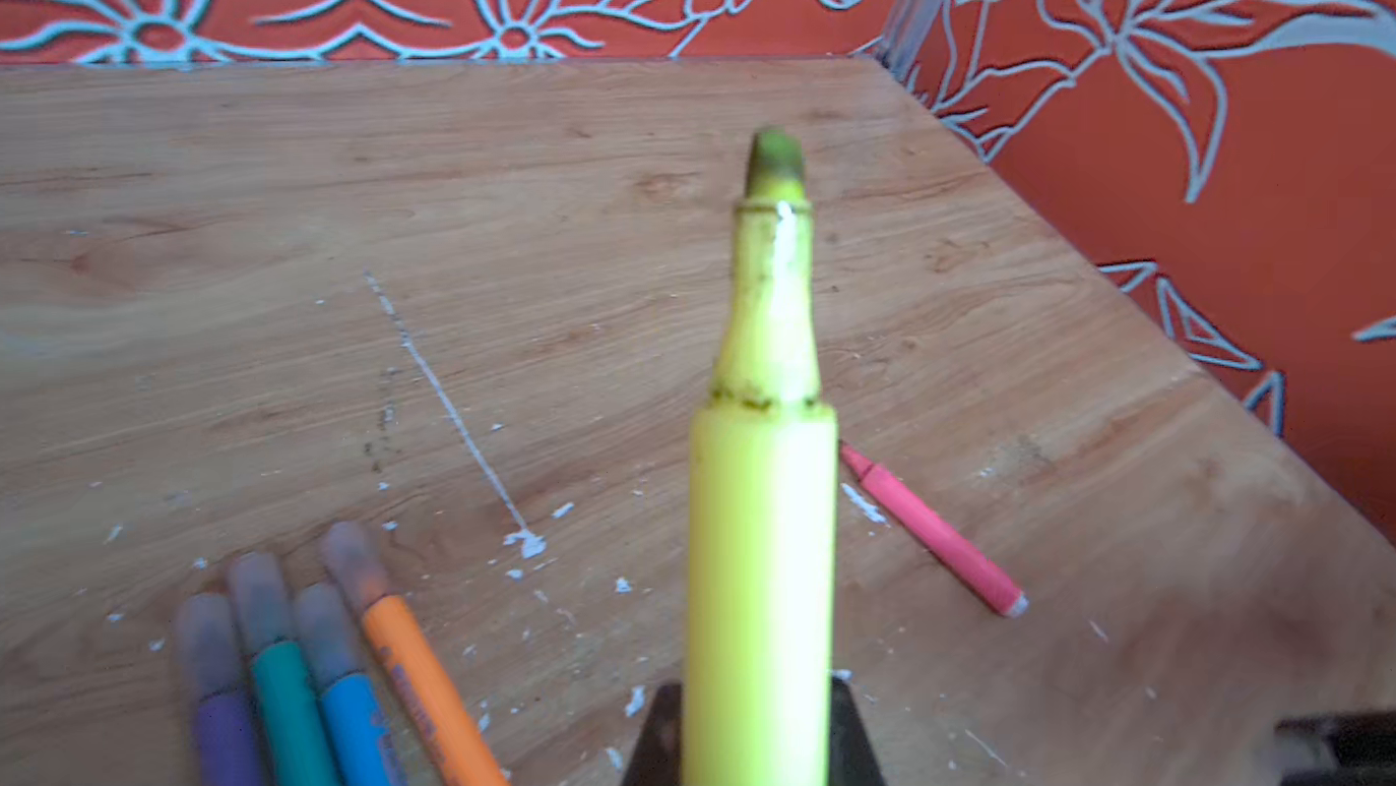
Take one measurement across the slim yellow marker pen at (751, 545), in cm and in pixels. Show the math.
True span: about 1.4 cm
Edges: (689, 544), (832, 548)
Span in pixels = sqrt((832 - 689)^2 + (548 - 544)^2) = 143 px
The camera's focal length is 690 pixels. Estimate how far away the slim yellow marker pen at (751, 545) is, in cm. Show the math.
Depth = focal length * true span / span in pixels = 690 * 1.4 / 143 = 6.8 cm
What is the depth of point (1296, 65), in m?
0.55
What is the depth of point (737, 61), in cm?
66.8
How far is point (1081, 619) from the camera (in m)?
0.37
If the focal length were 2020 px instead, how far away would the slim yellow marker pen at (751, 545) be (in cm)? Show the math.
Depth = focal length * true span / span in pixels = 2020 * 1.4 / 143 = 19.8 cm
